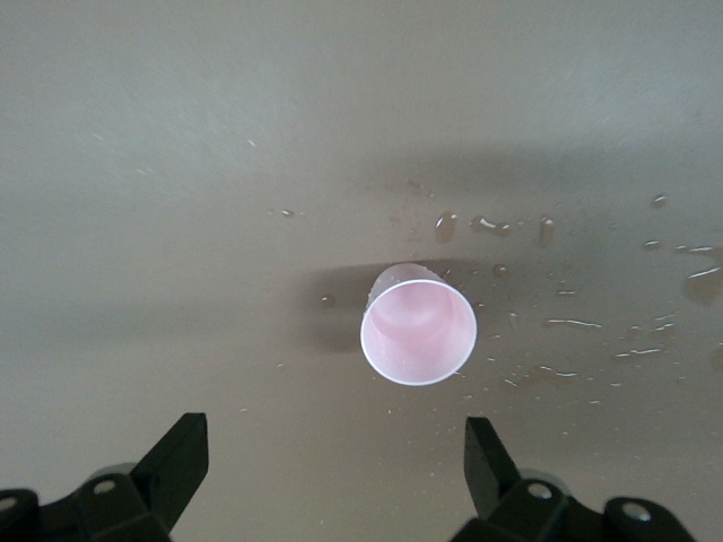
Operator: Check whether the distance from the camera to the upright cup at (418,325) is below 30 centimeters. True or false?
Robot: false
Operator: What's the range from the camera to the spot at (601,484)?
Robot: about 43.6 centimeters
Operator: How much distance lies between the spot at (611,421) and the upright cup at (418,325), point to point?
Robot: about 21.8 centimeters
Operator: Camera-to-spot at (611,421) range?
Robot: about 41.5 centimeters
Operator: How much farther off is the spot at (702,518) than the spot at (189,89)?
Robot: about 12.8 centimeters
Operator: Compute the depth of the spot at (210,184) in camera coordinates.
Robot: about 34.2 centimeters
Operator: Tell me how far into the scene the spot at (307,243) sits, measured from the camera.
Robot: about 35.8 centimeters
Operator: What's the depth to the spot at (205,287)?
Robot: about 36.6 centimeters
